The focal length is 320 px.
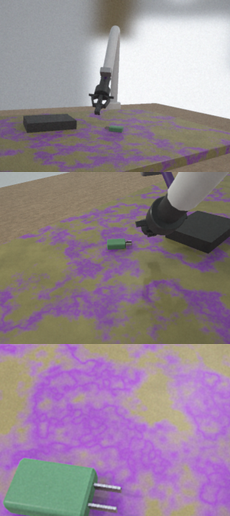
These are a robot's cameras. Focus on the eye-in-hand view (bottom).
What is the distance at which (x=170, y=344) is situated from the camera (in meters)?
0.273

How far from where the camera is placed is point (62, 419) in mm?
238

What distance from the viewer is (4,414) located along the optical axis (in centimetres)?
24.5

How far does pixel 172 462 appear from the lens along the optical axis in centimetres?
21.2

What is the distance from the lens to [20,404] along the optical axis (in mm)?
248

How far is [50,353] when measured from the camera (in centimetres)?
27.6

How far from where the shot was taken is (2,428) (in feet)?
0.780

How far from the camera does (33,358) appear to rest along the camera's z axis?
10.77 inches
